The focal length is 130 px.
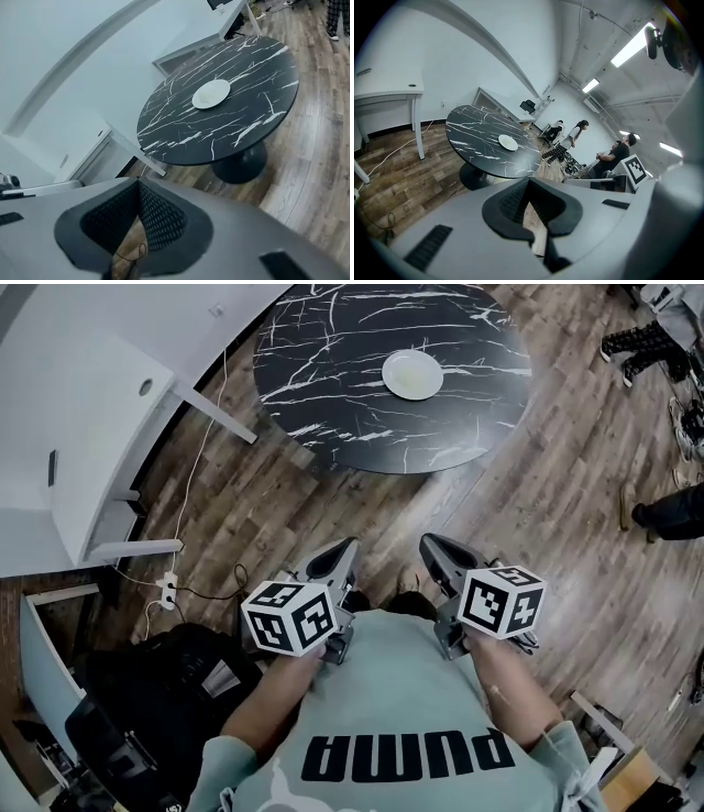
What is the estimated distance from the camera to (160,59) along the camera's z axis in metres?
1.333

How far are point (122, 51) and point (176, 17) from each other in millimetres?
1090

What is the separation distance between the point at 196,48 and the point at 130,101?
943mm

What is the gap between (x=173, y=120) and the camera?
55.8 cm

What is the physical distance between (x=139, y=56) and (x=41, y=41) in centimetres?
114.0

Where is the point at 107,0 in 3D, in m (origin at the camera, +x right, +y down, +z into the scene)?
(-0.666, -1.558, 0.815)

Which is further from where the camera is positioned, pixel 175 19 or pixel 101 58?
pixel 175 19

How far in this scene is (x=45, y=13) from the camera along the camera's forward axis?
1.603 ft

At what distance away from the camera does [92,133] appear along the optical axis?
1127 millimetres

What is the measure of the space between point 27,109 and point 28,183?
0.813 meters

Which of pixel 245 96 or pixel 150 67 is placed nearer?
pixel 245 96

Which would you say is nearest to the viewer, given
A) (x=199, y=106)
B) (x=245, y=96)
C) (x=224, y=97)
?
(x=245, y=96)

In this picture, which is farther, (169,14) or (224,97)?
(169,14)

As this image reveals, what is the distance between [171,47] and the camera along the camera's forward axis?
4.170ft

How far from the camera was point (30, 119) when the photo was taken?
83.4 cm

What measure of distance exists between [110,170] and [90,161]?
0.735 metres

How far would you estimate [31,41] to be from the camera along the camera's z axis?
53.2cm

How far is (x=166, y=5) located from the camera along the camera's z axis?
1.341m

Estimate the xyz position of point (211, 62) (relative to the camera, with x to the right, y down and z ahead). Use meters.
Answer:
(0.217, -0.401, 0.634)

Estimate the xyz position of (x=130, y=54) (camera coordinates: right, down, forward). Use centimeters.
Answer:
(-49.8, -100.8, 128.1)

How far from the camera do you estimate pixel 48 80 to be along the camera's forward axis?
2.703ft

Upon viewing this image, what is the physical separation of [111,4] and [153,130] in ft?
5.196

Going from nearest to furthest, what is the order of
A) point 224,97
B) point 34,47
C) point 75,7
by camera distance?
point 224,97 → point 34,47 → point 75,7
